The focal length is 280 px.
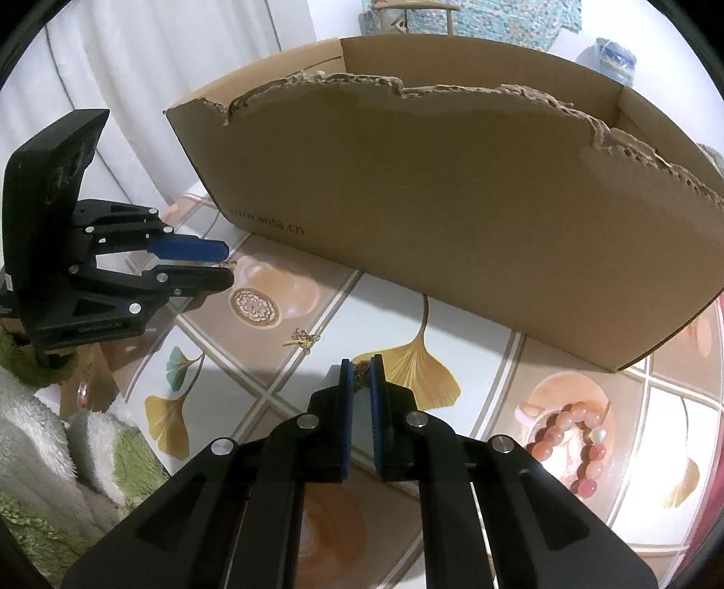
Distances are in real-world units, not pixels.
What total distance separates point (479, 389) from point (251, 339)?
0.401 feet

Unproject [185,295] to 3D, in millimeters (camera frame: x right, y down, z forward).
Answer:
(-104, -3, 146)

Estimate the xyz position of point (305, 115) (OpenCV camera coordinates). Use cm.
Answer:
(-1.9, -6.5, 8.2)

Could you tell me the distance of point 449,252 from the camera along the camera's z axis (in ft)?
0.357

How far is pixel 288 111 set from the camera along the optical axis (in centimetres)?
8.3

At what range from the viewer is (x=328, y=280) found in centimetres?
16.2

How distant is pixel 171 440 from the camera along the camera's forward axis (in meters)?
0.118

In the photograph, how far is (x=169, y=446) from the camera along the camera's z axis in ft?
0.381

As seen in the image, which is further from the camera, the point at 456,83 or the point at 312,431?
the point at 456,83

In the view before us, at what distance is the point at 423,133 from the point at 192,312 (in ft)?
0.567

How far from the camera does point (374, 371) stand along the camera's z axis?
0.327 ft

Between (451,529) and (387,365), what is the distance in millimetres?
94

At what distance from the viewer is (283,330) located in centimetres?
14.8

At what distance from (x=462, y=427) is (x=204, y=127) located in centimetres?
19.3

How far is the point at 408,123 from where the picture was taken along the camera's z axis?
69 millimetres

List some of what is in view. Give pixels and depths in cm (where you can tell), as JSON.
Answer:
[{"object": "small dark patterned ornament", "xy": [360, 371]}, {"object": "box", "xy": [452, 217], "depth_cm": 9.2}, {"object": "pink bead bracelet", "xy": [577, 446]}]

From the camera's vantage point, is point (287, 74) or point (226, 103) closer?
point (226, 103)

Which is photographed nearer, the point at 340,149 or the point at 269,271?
the point at 340,149
